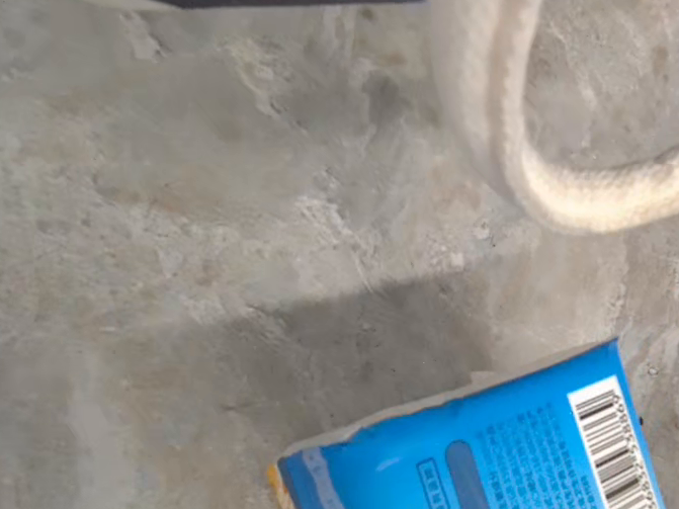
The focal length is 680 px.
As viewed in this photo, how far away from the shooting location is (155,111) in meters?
0.233

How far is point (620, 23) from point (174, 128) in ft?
0.649

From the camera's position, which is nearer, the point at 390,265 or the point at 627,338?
the point at 390,265

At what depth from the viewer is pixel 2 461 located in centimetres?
19.1

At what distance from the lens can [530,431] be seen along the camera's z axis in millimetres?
162

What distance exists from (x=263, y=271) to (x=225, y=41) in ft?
0.234

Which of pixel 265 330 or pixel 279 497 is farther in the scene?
pixel 265 330

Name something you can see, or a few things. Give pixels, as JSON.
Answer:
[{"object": "cream bag handle", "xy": [483, 38]}]

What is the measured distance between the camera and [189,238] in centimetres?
22.3

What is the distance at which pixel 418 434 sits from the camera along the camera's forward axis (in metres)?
0.153

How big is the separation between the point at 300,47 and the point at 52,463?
147mm

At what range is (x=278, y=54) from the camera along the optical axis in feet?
0.824

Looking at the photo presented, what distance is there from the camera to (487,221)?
25.8 centimetres

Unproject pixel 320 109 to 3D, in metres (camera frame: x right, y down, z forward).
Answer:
(-0.004, -0.044, 0.250)

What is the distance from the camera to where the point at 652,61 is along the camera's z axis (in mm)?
306

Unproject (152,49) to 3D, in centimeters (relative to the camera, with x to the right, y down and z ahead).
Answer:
(-5.4, -5.6, 23.9)

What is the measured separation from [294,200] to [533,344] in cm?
9.9

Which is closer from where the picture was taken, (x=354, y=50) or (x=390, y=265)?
(x=390, y=265)
